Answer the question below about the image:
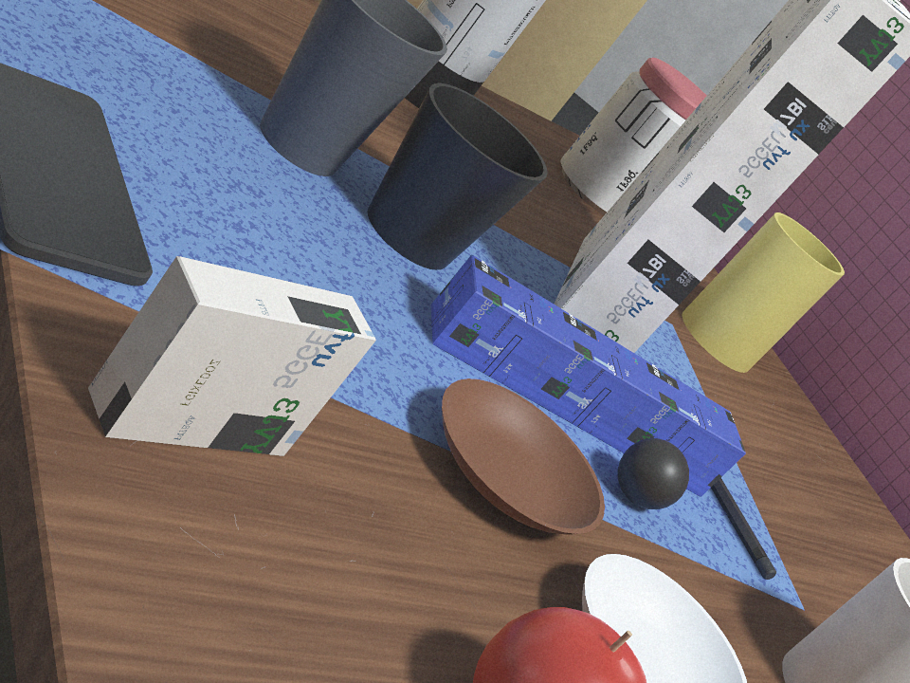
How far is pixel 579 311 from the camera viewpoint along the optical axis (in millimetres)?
792

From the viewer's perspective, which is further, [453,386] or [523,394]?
[523,394]

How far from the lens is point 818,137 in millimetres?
720

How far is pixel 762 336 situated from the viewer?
96.3 centimetres

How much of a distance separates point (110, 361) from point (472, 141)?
1.204ft

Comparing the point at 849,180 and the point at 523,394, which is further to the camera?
the point at 849,180

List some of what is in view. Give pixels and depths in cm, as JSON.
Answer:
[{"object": "jar", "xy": [628, 133], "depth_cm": 102.9}]

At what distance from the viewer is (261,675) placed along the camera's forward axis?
438 millimetres

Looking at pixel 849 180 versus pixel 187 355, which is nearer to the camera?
pixel 187 355

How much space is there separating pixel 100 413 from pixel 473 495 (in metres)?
0.199

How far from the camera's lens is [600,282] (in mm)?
782

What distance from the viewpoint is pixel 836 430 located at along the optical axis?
103.9cm

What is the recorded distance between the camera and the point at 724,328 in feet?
3.165

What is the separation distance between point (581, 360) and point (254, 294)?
279mm

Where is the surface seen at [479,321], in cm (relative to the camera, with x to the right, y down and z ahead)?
(1.3, -1.1, 69.1)

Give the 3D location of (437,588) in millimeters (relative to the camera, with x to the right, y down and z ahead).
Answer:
(-8, 106, 537)

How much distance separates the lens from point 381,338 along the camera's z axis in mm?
669

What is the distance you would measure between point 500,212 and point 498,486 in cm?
19.6
